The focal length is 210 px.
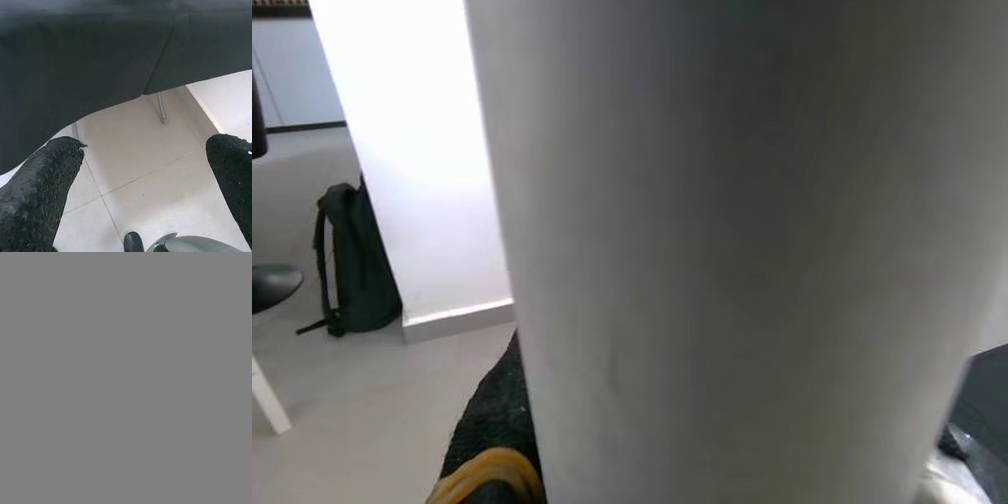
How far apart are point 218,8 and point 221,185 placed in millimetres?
246

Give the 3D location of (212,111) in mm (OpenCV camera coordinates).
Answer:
(459, -75, 1126)

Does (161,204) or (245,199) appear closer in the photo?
(245,199)

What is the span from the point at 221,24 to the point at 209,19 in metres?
0.03

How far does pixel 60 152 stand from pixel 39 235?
1.10 inches

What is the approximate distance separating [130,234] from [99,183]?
220mm

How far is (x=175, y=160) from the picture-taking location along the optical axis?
1.03 meters

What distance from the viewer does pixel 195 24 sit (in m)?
0.24

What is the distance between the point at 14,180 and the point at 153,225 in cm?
86.6

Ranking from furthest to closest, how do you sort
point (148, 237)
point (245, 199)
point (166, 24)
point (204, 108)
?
1. point (204, 108)
2. point (148, 237)
3. point (166, 24)
4. point (245, 199)

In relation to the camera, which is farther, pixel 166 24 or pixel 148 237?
pixel 148 237

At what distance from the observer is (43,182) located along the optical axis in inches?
2.53

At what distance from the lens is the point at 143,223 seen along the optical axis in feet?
2.71

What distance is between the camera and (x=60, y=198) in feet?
0.26

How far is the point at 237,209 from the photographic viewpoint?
0.08 m

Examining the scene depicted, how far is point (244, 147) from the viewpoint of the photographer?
0.252ft

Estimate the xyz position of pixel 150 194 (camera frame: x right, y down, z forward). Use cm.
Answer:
(10.5, 28.9, 89.8)

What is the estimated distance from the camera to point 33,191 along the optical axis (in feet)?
0.20

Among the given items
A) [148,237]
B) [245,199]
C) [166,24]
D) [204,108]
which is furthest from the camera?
[204,108]

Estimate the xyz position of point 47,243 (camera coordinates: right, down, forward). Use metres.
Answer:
(-0.026, 0.038, 0.070)

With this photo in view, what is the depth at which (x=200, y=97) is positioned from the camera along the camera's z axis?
1.18 meters

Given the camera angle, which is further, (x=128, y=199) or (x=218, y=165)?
(x=128, y=199)

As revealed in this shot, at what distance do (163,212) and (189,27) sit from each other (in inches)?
31.00
